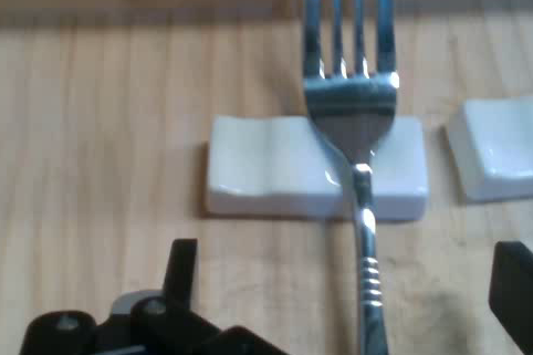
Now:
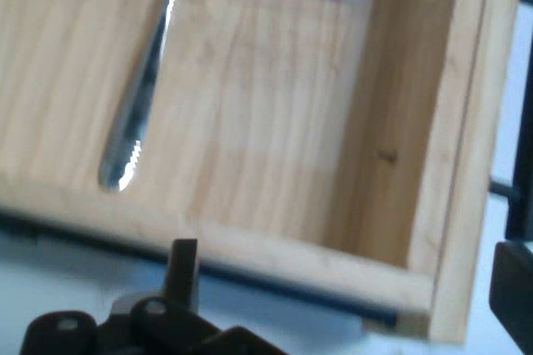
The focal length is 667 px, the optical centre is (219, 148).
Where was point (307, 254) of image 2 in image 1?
out of view
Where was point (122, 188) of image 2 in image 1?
out of view
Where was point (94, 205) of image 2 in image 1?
out of view
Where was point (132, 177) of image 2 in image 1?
out of view
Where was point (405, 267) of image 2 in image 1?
out of view
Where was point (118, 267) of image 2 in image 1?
out of view
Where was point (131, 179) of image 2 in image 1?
out of view
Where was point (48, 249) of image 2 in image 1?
out of view
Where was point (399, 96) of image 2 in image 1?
out of view
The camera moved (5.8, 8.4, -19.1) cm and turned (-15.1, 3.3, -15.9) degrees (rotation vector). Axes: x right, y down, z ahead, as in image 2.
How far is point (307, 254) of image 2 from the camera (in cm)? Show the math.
Same point in image 1: out of view, so can't triangulate
Depth ≈ 29.8 cm
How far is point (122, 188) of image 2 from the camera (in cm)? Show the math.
Same point in image 1: out of view, so can't triangulate
Depth ≈ 38.5 cm
